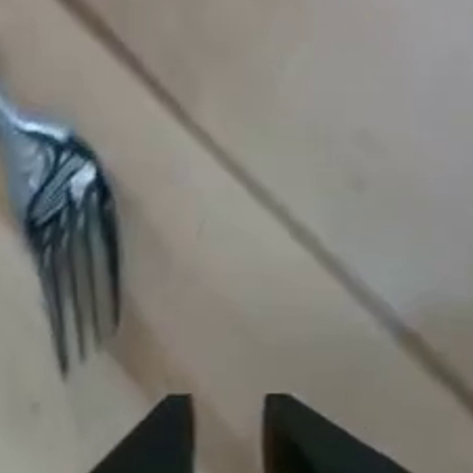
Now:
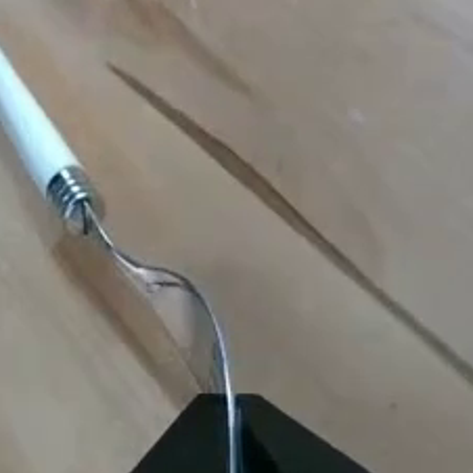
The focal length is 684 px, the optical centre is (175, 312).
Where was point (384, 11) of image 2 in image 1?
out of view
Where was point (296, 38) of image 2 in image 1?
out of view
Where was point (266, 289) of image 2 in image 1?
[100, 124]
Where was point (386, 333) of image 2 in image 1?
[200, 163]
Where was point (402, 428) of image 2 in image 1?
[209, 248]
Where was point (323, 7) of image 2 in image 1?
out of view
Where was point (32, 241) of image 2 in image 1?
out of view
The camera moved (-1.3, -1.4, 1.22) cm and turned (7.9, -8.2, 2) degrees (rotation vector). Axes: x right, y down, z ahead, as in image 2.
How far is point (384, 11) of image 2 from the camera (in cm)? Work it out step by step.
Match in image 1: out of view, so can't triangulate
Depth ≈ 11.6 cm
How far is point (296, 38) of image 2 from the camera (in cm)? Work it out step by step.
Match in image 1: out of view, so can't triangulate
Depth ≈ 12.6 cm
